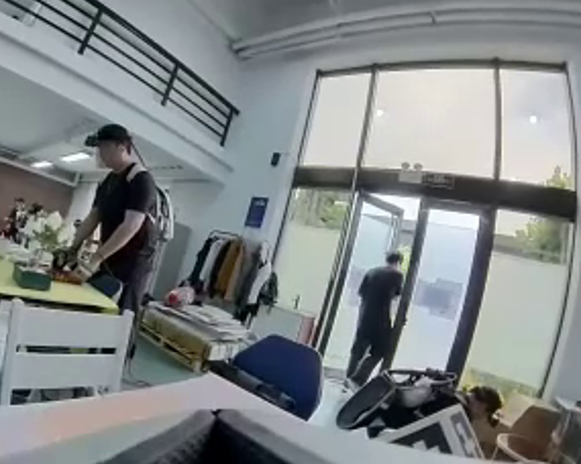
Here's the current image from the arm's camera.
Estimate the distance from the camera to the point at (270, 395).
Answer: 1.13 metres
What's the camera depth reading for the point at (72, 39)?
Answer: 2.61 metres
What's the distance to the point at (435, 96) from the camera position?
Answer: 3.93 metres
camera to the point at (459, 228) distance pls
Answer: 3.45 metres
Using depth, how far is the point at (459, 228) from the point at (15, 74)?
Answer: 4.89 metres
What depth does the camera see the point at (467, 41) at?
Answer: 3.56 metres
